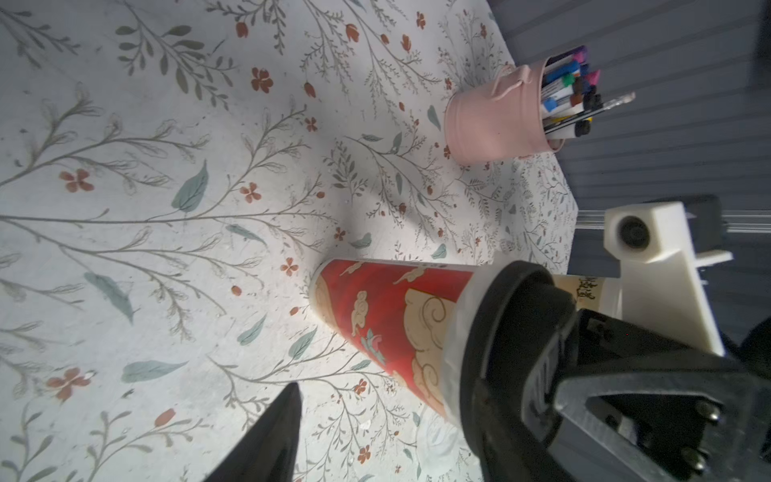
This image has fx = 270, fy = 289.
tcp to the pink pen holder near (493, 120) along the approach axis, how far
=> The pink pen holder near (493, 120) is 10.6in ahead.
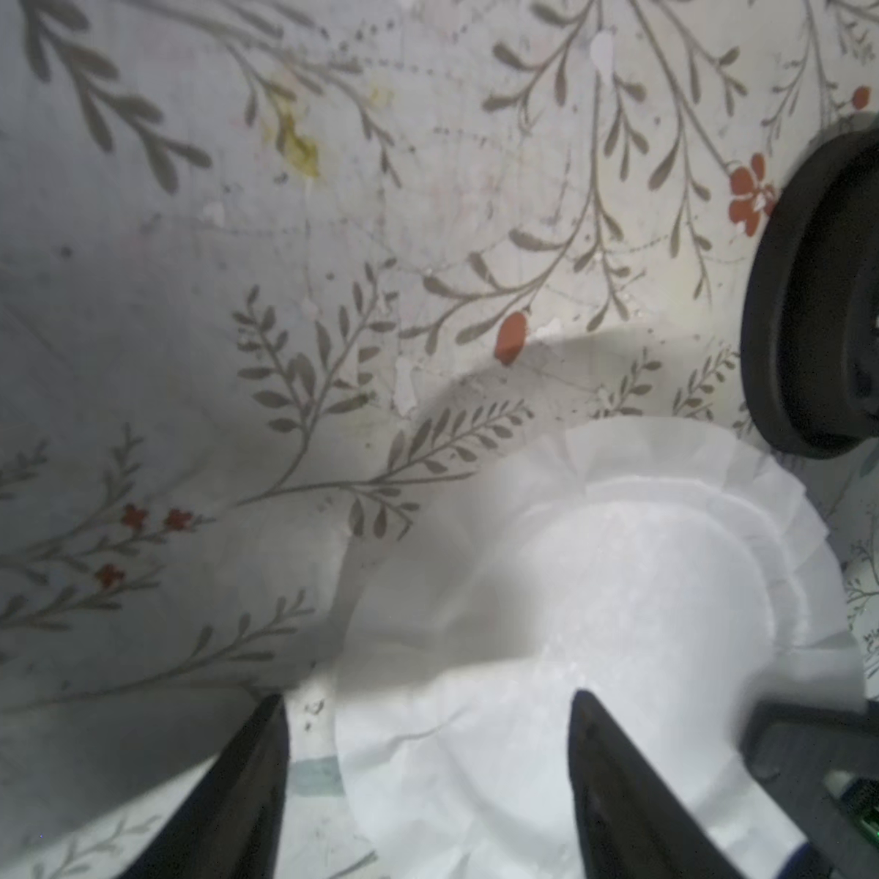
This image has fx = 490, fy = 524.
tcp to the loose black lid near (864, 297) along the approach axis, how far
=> The loose black lid near (864, 297) is 2.5in ahead.
